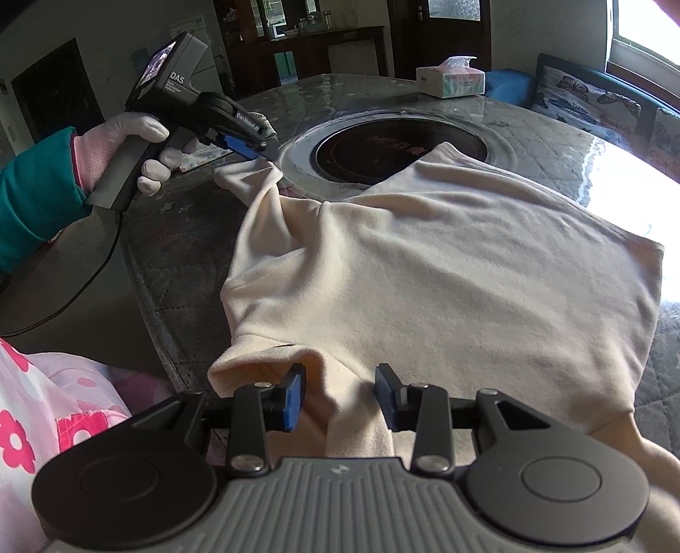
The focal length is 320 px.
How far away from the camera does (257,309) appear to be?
17.1cm

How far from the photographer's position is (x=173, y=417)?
0.239 ft

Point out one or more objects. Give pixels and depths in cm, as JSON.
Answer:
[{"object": "round cooktop", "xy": [381, 155], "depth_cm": 35.7}, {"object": "table", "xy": [178, 272], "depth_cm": 26.4}, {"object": "tissue box", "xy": [450, 77], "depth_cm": 45.7}, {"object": "cream garment", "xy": [446, 272], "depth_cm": 20.6}]

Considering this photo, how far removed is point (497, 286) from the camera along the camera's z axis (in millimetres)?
193

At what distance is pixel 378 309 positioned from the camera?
0.19m

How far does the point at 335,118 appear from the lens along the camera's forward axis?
1.529ft

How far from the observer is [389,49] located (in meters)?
1.96

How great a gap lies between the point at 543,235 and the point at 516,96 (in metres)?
1.47

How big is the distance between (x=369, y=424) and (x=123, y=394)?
0.628 ft

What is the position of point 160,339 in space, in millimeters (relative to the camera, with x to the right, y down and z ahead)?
(-140, 35, 216)

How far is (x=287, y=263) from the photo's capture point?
0.669 feet

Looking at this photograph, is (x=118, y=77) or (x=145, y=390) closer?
(x=145, y=390)

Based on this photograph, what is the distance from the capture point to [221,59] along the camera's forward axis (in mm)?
3253

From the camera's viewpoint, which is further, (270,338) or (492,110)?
(492,110)

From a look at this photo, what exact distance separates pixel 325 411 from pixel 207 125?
281 millimetres

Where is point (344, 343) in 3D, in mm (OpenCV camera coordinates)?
(2, 25, 161)

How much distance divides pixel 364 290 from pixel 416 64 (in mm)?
2698

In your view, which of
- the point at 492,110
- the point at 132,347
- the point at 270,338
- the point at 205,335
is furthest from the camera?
the point at 132,347
